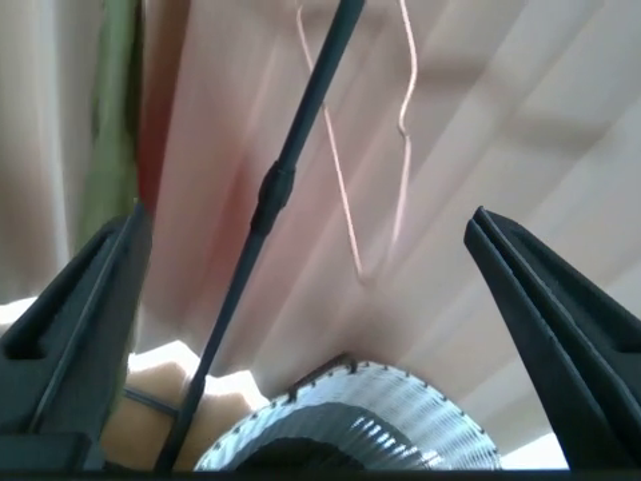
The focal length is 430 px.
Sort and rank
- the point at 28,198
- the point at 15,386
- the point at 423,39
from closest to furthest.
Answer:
the point at 15,386, the point at 423,39, the point at 28,198

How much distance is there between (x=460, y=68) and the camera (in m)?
0.590

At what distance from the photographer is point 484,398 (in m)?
0.929

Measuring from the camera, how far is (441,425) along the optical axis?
31.59 inches

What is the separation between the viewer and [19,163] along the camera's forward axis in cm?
72.0

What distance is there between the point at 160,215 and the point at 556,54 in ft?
2.108

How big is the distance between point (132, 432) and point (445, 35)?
933 mm

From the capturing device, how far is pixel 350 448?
917 mm

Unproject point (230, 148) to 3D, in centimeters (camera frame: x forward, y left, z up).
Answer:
(66.8, 14.0, 14.1)

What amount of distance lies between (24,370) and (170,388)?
100.0 centimetres

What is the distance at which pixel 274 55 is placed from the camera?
22.43 inches

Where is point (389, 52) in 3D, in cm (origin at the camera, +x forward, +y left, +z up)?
(57.4, -8.8, 24.3)

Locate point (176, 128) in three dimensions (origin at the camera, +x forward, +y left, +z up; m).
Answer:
(0.629, 0.212, 0.165)

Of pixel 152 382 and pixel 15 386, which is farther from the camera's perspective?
pixel 152 382

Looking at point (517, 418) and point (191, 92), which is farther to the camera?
point (517, 418)

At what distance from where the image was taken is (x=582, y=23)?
545 mm

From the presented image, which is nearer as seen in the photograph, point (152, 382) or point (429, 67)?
point (429, 67)

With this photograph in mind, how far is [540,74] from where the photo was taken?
1.941 ft

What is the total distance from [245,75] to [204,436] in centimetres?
78.5

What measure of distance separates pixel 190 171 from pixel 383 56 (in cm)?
33.6

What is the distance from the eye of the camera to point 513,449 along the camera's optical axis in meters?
1.002

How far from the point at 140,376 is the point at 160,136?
0.609m

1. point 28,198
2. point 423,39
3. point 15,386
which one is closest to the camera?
point 15,386
